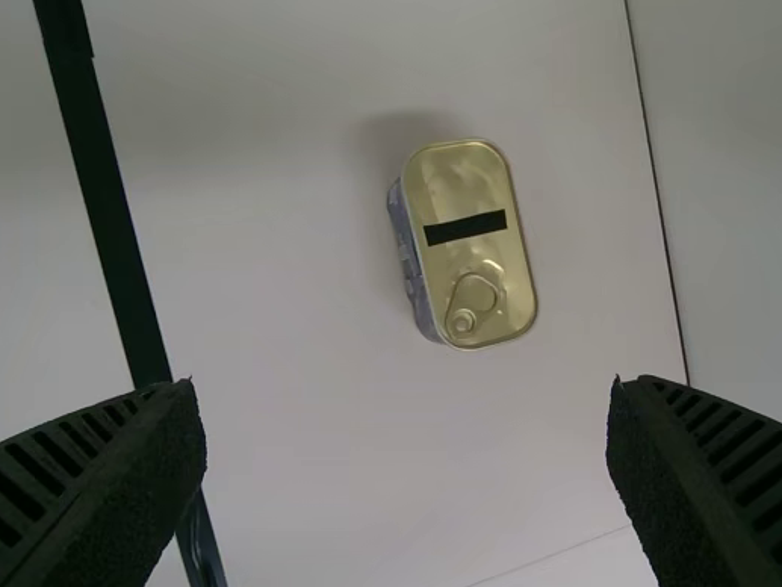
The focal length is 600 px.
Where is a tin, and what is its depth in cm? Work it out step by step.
Location: (468, 245)
Edges: (438, 142), (483, 346)
Apparent span = √((483 - 438)² + (346 - 142)²) = 209 px
True span ≈ 10.1 cm
Depth = focal length × true span / apparent span = 600 × 10.1 / 209 = 29.0 cm
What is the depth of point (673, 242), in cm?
37.8
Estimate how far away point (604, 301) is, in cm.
36.8
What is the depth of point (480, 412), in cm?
34.5
